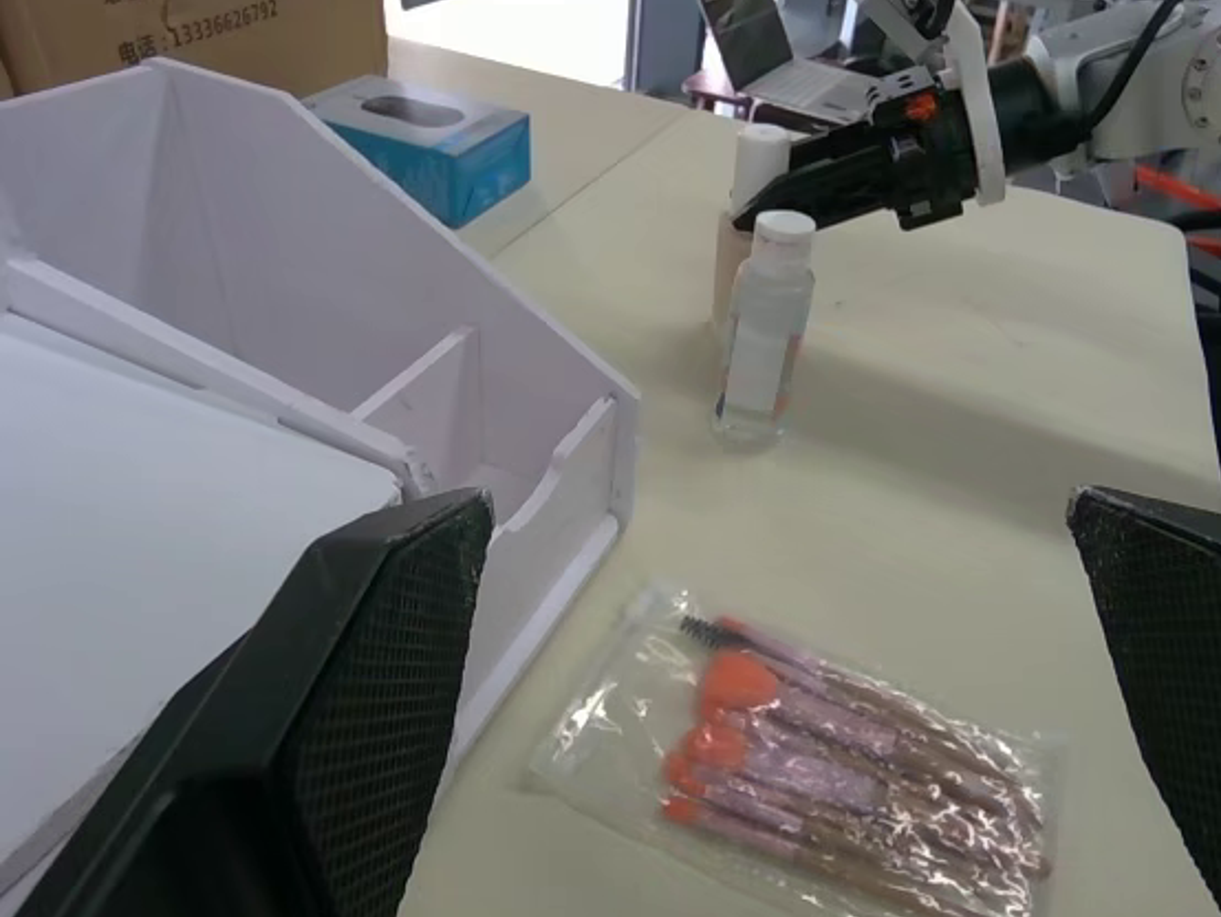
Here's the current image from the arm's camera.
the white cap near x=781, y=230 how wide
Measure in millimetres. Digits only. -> 22
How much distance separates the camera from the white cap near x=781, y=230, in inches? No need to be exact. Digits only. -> 13
